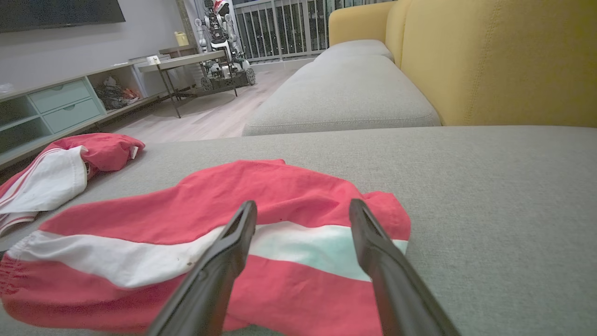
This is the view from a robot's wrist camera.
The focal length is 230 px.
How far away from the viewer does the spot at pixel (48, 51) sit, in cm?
about 176.7 centimetres
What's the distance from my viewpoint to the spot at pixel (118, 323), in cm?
about 15.3 centimetres
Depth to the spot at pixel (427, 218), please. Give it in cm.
about 22.1 centimetres
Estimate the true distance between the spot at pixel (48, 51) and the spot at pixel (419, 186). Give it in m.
about 2.909 metres
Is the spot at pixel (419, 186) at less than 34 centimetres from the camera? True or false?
true
